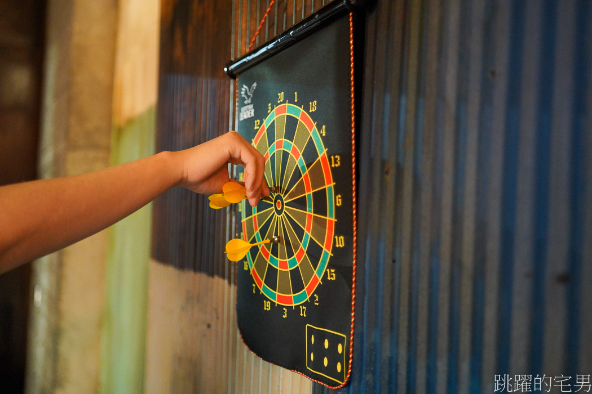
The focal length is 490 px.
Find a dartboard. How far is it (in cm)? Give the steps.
Position in the image: (300, 206)
Edge pixels: (300, 372), (306, 38)
Apparent span = sqrt((306 - 300)**2 + (372 - 38)**2) = 334 px
True span ~ 47.5 cm
Depth = focal length * true span / apparent span = 490 * 47.5 / 334 = 69.7 cm
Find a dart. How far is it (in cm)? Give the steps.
Position in the image: (231, 195)
Edge pixels: (210, 201), (274, 186)
Apparent span = sqrt((274 - 210)**2 + (201 - 186)**2) = 66 px
True span ~ 8.3 cm
Depth = focal length * true span / apparent span = 490 * 8.3 / 66 = 61.6 cm
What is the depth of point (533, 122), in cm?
44.7
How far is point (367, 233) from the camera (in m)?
0.601
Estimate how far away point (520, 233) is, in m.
0.452
